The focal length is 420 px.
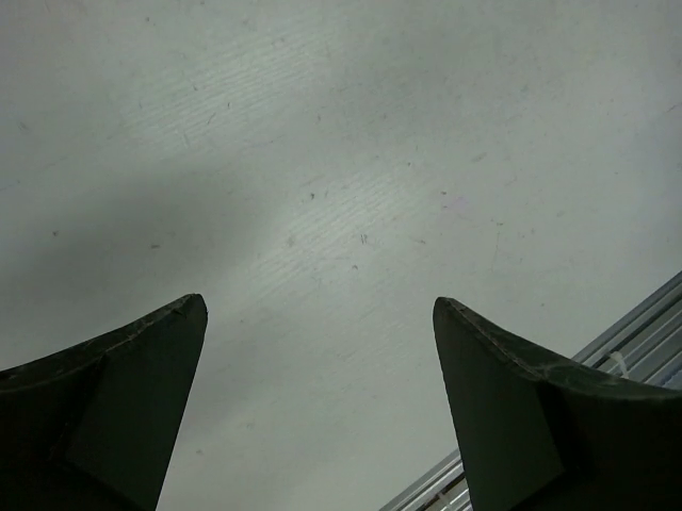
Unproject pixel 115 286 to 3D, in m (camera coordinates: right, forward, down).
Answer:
(-0.119, 0.228, 0.015)

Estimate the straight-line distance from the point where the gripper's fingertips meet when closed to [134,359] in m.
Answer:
0.066

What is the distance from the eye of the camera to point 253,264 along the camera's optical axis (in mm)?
252

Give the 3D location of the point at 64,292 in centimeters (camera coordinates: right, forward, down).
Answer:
(-14.2, 21.9, 1.7)

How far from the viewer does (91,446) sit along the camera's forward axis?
0.270 feet

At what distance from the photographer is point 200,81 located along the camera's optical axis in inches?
8.70

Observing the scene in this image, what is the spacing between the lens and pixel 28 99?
0.645ft

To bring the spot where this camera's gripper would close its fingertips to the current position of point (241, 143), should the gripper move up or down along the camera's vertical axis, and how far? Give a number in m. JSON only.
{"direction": "up", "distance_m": 0.082}

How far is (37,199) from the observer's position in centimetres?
20.6

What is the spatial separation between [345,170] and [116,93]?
131 millimetres

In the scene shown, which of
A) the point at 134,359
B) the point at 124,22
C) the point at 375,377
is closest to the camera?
the point at 134,359

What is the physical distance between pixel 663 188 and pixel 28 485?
1.542 feet

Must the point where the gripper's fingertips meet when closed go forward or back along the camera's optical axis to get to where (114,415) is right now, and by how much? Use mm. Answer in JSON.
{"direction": "back", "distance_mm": 59}

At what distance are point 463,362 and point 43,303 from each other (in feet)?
0.701

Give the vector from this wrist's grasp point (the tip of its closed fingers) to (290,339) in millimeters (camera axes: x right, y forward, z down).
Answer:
(-22, 122, 35)

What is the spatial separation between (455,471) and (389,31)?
0.342m

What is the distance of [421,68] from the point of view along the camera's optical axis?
26.3 centimetres

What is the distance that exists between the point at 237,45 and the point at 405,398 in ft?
0.858

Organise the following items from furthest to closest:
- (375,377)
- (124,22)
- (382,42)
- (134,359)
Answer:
(375,377) → (382,42) → (124,22) → (134,359)

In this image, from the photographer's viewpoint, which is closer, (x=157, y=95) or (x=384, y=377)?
(x=157, y=95)

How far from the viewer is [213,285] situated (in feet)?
0.808

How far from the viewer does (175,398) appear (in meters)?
0.124

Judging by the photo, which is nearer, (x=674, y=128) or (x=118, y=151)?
(x=118, y=151)

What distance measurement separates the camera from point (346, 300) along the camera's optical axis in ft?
0.919

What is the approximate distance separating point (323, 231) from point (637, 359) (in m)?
0.363

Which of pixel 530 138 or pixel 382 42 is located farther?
pixel 530 138

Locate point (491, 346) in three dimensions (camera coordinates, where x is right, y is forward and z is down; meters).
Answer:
(0.037, 0.096, 0.020)
